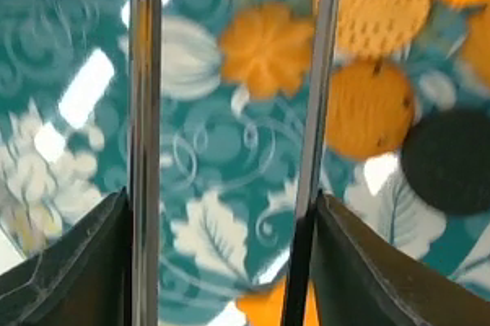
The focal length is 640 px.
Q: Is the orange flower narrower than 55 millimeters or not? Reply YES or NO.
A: YES.
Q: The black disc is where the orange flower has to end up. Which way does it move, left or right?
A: Right.
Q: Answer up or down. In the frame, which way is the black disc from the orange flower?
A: Down.
